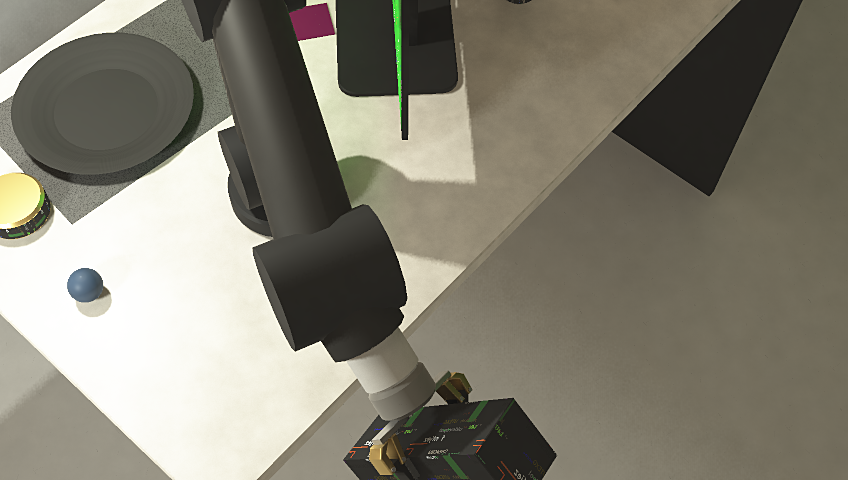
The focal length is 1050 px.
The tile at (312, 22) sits 1.53 m from the camera.
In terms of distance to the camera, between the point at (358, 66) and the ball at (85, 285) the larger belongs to the point at (358, 66).
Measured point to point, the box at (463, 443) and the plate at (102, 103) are 0.79 m apart.
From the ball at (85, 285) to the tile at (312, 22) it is 0.52 m.
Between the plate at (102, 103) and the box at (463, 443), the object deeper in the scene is the plate.
